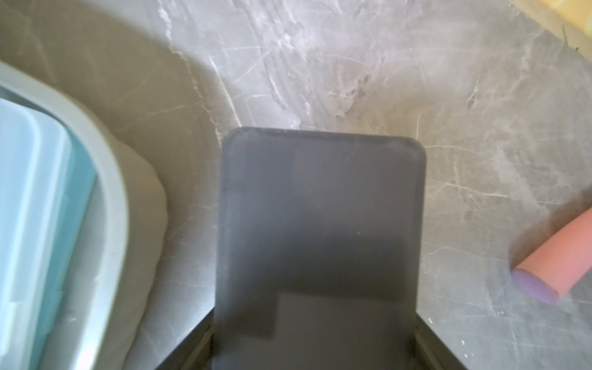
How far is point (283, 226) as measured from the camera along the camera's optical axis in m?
0.072

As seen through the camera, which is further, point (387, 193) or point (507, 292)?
point (507, 292)

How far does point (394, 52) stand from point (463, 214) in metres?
0.126

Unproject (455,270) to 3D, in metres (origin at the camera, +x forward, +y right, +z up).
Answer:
(0.153, 0.117, -0.058)

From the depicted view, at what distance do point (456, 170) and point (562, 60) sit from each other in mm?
125

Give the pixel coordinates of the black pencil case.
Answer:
(321,201)

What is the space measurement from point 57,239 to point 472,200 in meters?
0.284

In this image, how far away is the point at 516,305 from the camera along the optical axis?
0.151 m

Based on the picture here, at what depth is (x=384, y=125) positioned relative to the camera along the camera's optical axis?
0.523 feet

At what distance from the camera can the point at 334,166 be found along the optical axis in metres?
0.071

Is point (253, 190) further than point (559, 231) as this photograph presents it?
No

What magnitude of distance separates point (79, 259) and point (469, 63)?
31.4 cm

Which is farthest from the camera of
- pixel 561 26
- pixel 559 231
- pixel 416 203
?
pixel 561 26

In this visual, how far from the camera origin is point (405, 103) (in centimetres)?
16.0

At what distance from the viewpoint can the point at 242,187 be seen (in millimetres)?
74

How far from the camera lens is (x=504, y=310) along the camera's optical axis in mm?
151

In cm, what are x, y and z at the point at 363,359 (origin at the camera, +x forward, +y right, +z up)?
(6.9, 2.2, -5.3)

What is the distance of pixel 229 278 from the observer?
0.074m
